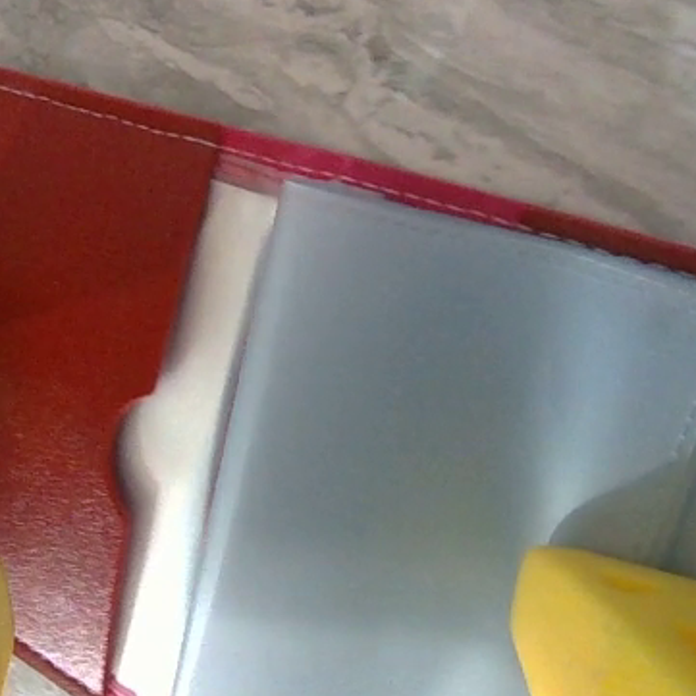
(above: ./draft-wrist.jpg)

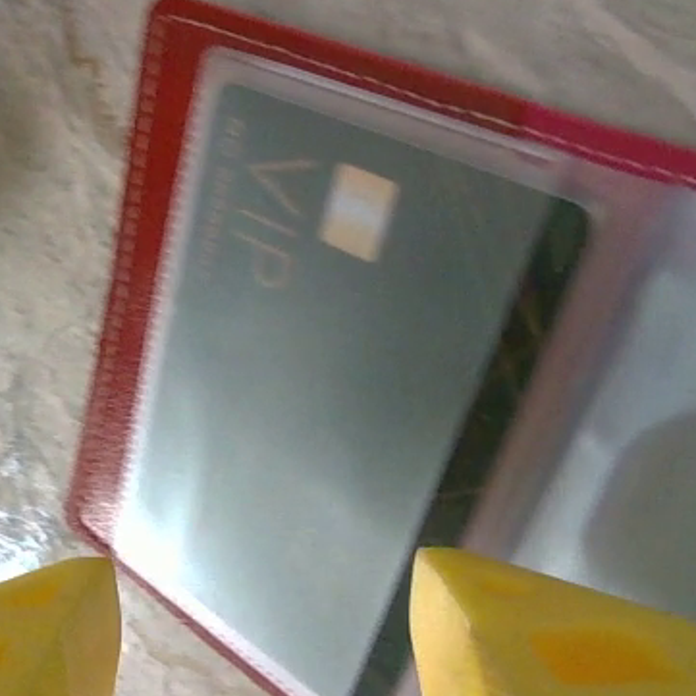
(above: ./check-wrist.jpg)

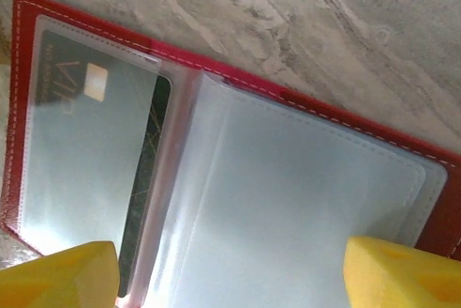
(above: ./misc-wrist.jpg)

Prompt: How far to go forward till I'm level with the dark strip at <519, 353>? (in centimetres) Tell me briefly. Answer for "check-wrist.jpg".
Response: About 1.7 centimetres, forward only.

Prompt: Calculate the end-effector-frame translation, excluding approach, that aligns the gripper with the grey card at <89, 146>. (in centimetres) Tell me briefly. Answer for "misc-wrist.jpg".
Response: Translate 5.1 centimetres to the left and 0.6 centimetres up.

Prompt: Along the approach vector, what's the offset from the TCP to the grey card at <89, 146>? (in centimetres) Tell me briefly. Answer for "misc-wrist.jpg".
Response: 4.7 centimetres along the approach axis.

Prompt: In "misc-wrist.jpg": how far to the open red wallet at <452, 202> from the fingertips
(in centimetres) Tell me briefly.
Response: Close to 5.6 centimetres.

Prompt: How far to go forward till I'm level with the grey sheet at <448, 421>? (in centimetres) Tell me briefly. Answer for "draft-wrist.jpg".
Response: Roughly 1.0 centimetres ahead of the tips.

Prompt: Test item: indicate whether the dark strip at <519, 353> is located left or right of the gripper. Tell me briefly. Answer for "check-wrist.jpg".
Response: Right, that's it.

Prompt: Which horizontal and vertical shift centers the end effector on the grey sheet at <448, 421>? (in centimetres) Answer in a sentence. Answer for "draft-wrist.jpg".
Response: Move the gripper 2.3 centimetres to the right and 1.8 centimetres up.

